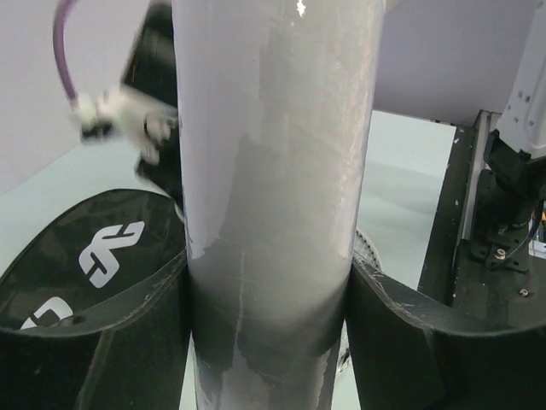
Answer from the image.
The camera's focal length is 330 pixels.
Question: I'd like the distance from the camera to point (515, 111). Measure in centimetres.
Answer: 37.4

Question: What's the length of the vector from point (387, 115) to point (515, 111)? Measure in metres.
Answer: 0.346

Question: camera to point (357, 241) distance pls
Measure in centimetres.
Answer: 48.0

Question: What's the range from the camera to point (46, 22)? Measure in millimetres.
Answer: 577

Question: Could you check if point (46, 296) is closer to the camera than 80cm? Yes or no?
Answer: yes

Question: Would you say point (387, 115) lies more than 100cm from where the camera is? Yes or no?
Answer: no

